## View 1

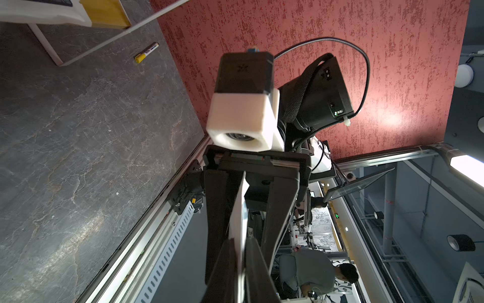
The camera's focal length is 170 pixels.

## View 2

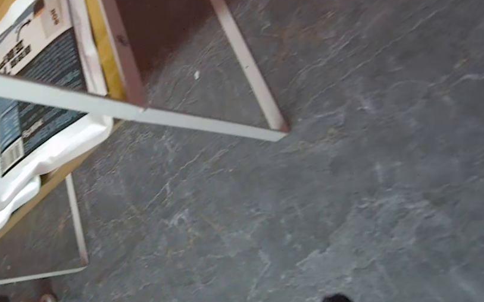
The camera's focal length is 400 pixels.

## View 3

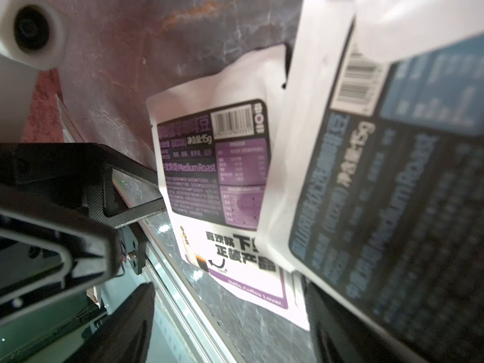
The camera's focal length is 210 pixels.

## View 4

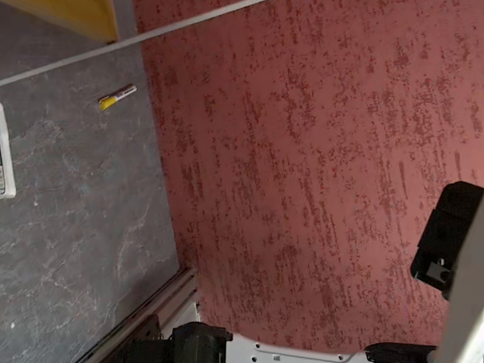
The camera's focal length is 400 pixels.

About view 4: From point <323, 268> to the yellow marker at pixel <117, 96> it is 50.2 centimeters.
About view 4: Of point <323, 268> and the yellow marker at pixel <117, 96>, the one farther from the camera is point <323, 268>.
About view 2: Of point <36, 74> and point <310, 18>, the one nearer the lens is point <36, 74>.
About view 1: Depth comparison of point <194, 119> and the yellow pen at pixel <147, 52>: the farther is point <194, 119>.
